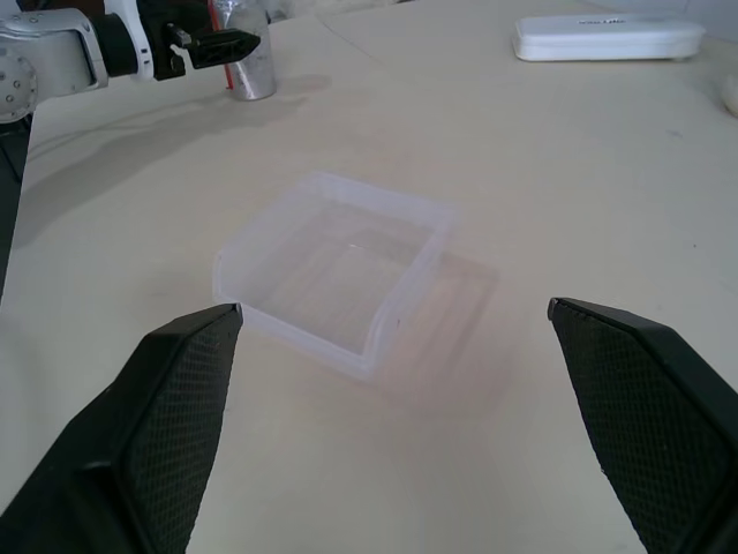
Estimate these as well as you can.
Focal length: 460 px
Of the two, pixel [298, 85] and pixel [346, 253], the farther is pixel [298, 85].
In terms of distance to the camera, between pixel [321, 210] and pixel [163, 51] the larger belongs to pixel [163, 51].
By my estimate, pixel [722, 112] is 40 cm from the camera.
Looking through the camera, pixel [151, 465] is about 6 cm away.
The distance of pixel [163, 51] from pixel [298, 85] is about 15 cm.
Pixel [346, 253] and pixel [321, 210] are 5 cm apart.
Pixel [454, 304] has a depth from the camera of 26 cm.
